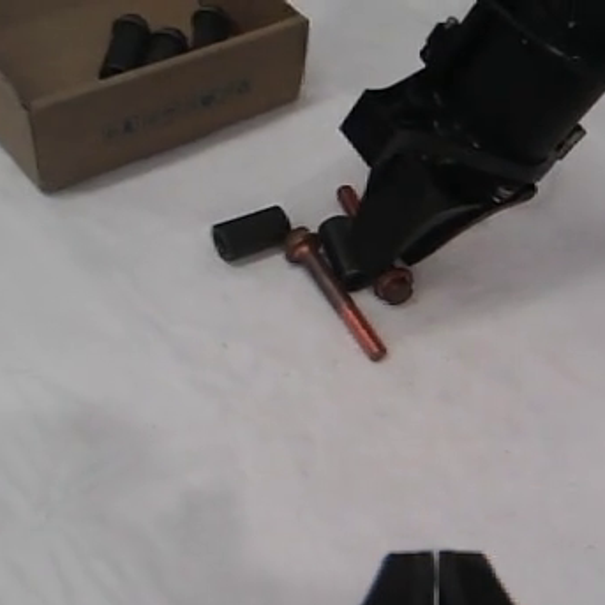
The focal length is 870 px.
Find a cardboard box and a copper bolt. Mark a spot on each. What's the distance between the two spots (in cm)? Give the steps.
Cardboard box: at (23, 60), depth ~ 43.4 cm
Copper bolt: at (302, 246), depth ~ 40.5 cm
Offset in the image plane ~ 17.0 cm
Depth offset = 43.4 - 40.5 = 2.9 cm
Total distance = sqrt(offset in the image plane**2 + depth offset**2) = sqrt(17.0**2 + 2.9**2) = 17.2 cm
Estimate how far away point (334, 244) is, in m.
0.41
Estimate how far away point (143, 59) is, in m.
0.44
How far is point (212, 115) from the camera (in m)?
0.43
